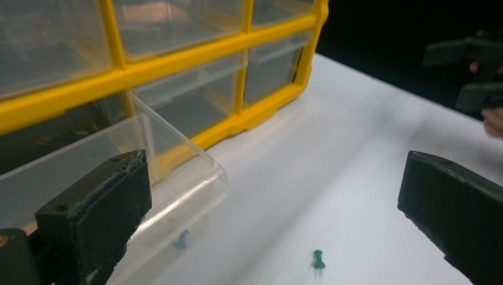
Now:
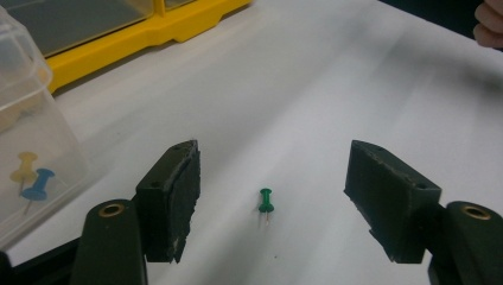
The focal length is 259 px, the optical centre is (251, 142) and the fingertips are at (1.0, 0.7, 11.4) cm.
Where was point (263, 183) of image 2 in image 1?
[316, 245]
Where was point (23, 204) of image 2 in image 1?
[175, 253]
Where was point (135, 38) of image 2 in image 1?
[221, 132]
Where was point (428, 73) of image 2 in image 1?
[449, 153]
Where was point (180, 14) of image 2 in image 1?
[250, 112]
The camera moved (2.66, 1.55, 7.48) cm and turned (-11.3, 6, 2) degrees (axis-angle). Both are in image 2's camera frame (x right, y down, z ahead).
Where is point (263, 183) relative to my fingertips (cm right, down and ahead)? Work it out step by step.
Match in image 1: (316, 245)
Lens distortion: small
Without the rotation = (316, 245) rotated by (11.3, -6, -2) degrees = (287, 186)
Parallax in x = 287 - 263 = 24 px
Pixels from centre = 287 - 251 = 36 px
Depth = (focal length * move right - pixels from centre * move ahead) / parallax = (259 * 2.66 - 36 * 7.48) / 24 = (688.94 - 269.28) / 24 = 419.66 / 24 = 17.5 cm
Right of the camera = (x - centre x) * depth / focal length = (263 - 251) * 17.5 / 259 = 0.8 cm
Down from the camera = (y - centre y) * depth / focal length = (183 - 142) * 17.5 / 259 = 2.8 cm
Offset = (right, down, depth) - fingertips = (0.8, 2.8, 17.5) - (1.0, 0.7, 11.4) = (-0.2, 2.1, 6.1) cm
Would the fingertips close on that exact spot? no
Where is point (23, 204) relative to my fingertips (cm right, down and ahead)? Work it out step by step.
Match in image 1: (175, 253)
Lens distortion: small
Without the rotation = (175, 253) rotated by (11.3, -6, -2) degrees = (153, 202)
Parallax in x = 153 - 23 = 130 px
Pixels from centre = 153 - 251 = -98 px
Depth = (focal length * move right - pixels from centre * move ahead) / parallax = (259 * 2.66 - (-98) * 7.48) / 130 = (688.94 - (-733.04)) / 130 = 1421.98 / 130 = 10.9 cm
Right of the camera = (x - centre x) * depth / focal length = (23 - 251) * 10.9 / 259 = -9.6 cm
Down from the camera = (y - centre y) * depth / focal length = (204 - 142) * 10.9 / 259 = 2.6 cm
Offset = (right, down, depth) - fingertips = (-9.6, 2.6, 10.9) - (1.0, 0.7, 11.4) = (-10.6, 1.9, -0.5) cm
Would the fingertips close on that exact spot? no
